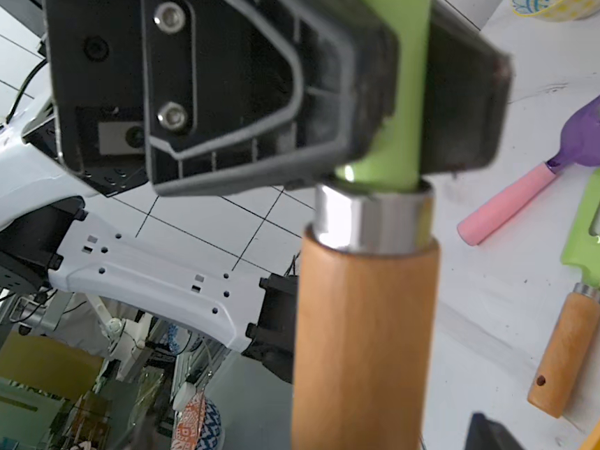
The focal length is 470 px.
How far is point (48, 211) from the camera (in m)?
0.41
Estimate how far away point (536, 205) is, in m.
0.44
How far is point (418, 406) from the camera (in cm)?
7.9
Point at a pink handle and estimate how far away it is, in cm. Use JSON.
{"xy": [499, 209], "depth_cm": 45.8}
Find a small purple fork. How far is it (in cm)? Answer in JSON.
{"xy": [592, 146], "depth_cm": 41.1}
